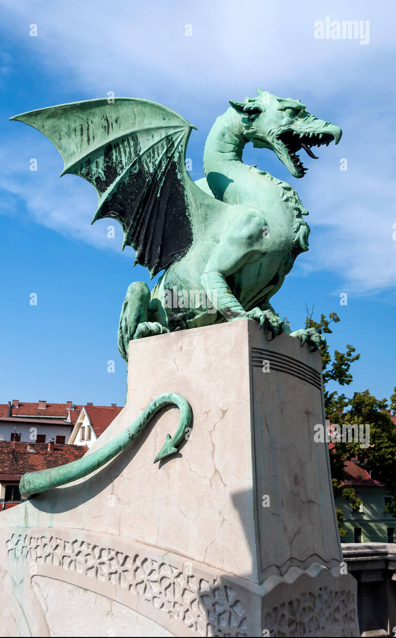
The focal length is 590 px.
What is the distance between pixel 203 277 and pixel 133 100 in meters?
1.82

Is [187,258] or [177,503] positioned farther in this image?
[187,258]

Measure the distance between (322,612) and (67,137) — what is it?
14.4 feet

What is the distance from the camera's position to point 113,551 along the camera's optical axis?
4.31 metres

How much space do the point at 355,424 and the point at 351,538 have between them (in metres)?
6.28

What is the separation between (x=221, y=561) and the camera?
12.6ft

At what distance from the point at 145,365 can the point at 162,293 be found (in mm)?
841

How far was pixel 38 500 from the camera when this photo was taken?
4.99 meters

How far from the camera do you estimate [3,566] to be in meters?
4.96

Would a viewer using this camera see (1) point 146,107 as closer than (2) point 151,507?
No

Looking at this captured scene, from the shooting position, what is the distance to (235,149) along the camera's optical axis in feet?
18.4

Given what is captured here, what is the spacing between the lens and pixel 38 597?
462cm

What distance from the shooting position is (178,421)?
443cm

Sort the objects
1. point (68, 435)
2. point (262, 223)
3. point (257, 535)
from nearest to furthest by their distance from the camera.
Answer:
point (257, 535) < point (262, 223) < point (68, 435)

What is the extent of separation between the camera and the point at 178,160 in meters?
5.42

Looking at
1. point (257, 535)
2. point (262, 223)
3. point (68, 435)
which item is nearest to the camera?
point (257, 535)

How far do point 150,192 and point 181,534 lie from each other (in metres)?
3.05

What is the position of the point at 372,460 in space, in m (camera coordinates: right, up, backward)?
(5.63, -4.55, -19.09)

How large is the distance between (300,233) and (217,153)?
119 cm

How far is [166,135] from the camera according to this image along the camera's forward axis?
5.46 metres

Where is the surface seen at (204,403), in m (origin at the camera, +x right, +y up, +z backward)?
(0.05, -0.62, -4.34)

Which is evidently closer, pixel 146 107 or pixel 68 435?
pixel 146 107

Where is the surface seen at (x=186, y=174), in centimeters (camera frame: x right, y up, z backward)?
(-11, 132, -540)
